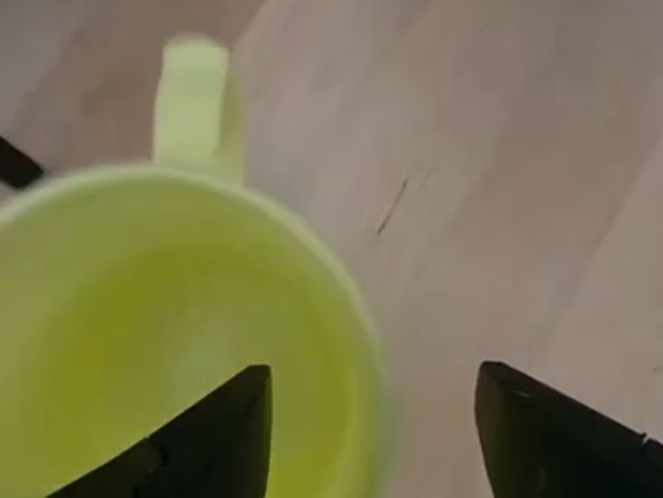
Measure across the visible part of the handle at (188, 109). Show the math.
True span ≈ 1.7 cm
Edge pixels: (155, 109), (238, 109)
Apparent span = 238 - 155 = 83 px
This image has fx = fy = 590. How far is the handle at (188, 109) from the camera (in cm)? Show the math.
Distance = focal length × true span / apparent span = 590 × 1.7 / 83 = 12.1 cm
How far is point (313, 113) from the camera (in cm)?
19.7
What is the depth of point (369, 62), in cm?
19.9
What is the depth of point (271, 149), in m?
0.195
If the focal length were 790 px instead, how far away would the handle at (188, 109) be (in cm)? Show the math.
Distance = focal length × true span / apparent span = 790 × 1.7 / 83 = 16.2 cm
